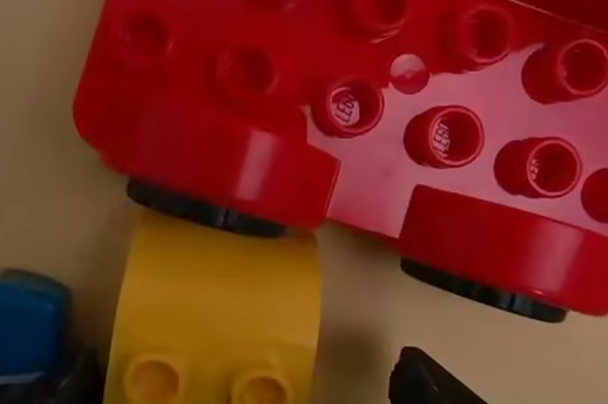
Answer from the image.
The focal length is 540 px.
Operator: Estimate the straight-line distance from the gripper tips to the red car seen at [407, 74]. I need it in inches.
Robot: 2.3
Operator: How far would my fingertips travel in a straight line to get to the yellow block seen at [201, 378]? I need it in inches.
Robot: 0.7
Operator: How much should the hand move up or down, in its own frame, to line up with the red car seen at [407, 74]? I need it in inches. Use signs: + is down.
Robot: -2.0
